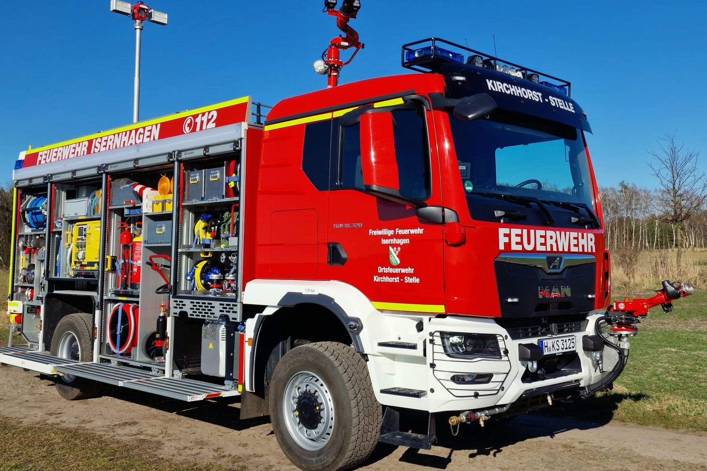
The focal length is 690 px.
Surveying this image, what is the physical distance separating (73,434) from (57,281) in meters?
2.98

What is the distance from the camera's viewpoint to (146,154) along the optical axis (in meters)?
7.83

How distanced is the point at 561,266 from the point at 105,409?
5780 millimetres

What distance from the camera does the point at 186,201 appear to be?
24.0ft

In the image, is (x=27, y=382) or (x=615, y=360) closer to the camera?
(x=615, y=360)

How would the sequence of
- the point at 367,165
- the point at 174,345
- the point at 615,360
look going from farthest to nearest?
the point at 174,345, the point at 615,360, the point at 367,165

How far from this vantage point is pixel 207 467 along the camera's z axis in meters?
5.82

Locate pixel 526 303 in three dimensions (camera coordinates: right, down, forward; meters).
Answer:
(1.31, 0.51, 5.20)

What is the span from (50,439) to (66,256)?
317cm

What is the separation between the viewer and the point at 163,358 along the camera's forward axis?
311 inches

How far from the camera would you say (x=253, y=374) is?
6.23m

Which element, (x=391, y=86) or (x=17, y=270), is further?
(x=17, y=270)

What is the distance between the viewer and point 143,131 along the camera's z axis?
801 cm

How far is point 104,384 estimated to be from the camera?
951cm

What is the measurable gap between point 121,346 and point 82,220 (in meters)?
1.91

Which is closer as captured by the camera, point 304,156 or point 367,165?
point 367,165

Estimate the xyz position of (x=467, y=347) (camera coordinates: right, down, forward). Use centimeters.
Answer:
(82, 81, 495)

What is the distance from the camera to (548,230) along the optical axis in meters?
5.46

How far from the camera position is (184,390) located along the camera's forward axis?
658 centimetres

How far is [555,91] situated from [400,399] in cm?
316

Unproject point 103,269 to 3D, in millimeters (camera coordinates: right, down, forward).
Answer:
(-3051, 415, 8452)

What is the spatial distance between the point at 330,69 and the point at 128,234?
321cm

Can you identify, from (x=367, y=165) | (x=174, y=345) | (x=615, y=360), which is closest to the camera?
(x=367, y=165)
